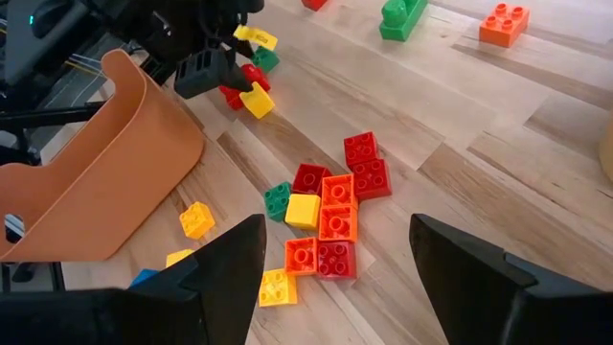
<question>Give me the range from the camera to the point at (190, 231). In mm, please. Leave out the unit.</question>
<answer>370</answer>
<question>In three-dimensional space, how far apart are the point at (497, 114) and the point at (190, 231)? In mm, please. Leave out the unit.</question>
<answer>353</answer>
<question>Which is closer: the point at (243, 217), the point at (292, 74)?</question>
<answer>point at (243, 217)</answer>
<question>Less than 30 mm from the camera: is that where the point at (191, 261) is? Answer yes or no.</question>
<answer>No</answer>
